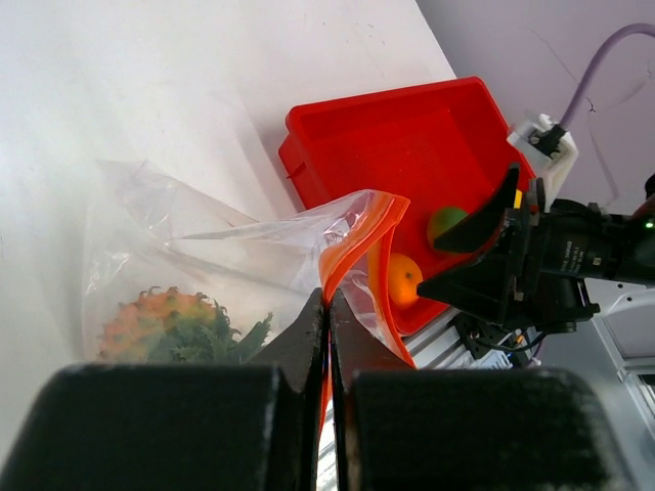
Q1. How far away does the spot at pixel (67, 278) sit from the point where this was shot, in centimetres? Digits only.
A1. 35.5

Q2. Which is further into the scene, the spot at pixel (593, 450) or the spot at pixel (464, 345)?
A2. spot at pixel (464, 345)

Q3. distance from camera to the spot at pixel (51, 164), in centimetres? Digits only.
A3. 37.4

Q4. Which sits in front relative to the camera, the spot at pixel (38, 42) or the spot at pixel (571, 161)?
A4. spot at pixel (571, 161)

Q5. What is the distance between the camera and the spot at pixel (208, 42), in centimetres? Digits only.
A5. 51.5

Q6. how far the spot at pixel (38, 42) from the spot at pixel (208, 42)
Use centimetres. Digits only.
A6. 18.7

